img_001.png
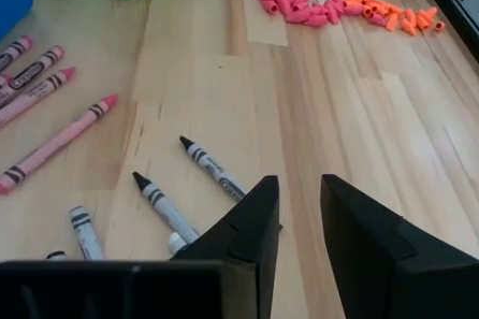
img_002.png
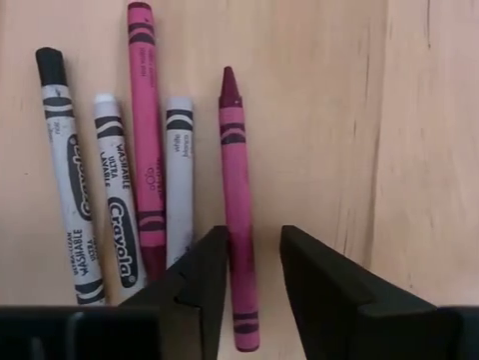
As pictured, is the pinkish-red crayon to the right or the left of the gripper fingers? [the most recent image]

left

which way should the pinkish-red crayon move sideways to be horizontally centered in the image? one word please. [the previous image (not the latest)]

right

